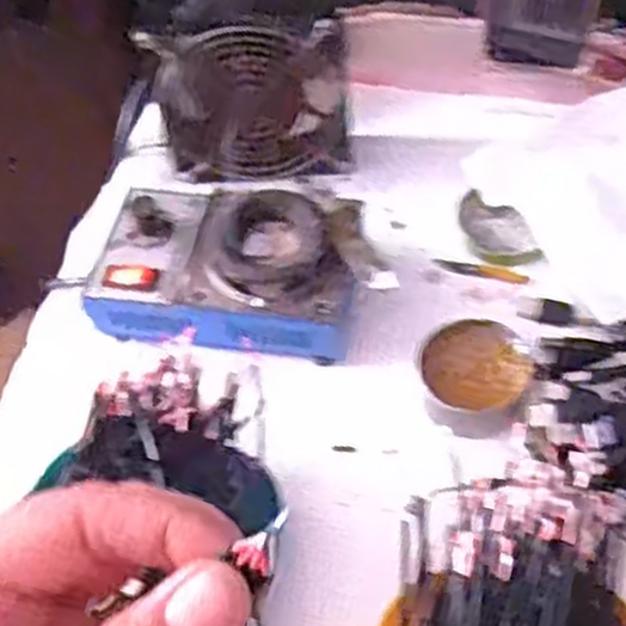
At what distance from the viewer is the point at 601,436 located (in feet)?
1.540

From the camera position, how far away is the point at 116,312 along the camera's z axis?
571 millimetres

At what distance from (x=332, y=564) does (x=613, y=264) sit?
24.9 centimetres

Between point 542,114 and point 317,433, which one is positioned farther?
point 542,114

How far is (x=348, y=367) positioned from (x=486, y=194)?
0.155 m

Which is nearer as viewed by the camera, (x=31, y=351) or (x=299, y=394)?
(x=299, y=394)

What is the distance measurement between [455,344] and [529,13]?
0.264 meters

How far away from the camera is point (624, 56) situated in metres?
0.676

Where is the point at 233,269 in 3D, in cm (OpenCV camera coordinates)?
(-4.4, -2.3, 55.6)

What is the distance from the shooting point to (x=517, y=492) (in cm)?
43.8

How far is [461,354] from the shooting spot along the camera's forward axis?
0.535 m

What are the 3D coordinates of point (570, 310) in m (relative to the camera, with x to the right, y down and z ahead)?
(0.153, -0.002, 0.559)

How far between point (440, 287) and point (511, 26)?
206 millimetres

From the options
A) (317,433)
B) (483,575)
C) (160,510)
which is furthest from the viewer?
(317,433)

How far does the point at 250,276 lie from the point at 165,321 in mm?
56

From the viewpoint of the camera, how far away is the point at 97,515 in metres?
0.207

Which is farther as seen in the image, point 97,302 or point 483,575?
point 97,302

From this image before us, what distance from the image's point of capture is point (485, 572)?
42.1 centimetres

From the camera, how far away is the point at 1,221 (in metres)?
1.264

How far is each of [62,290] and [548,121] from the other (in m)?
0.335

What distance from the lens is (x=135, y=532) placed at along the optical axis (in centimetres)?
20.6

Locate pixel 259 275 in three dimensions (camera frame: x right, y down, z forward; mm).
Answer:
(-29, -20, 557)

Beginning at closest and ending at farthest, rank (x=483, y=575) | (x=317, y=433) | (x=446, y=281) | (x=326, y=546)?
(x=483, y=575), (x=326, y=546), (x=317, y=433), (x=446, y=281)
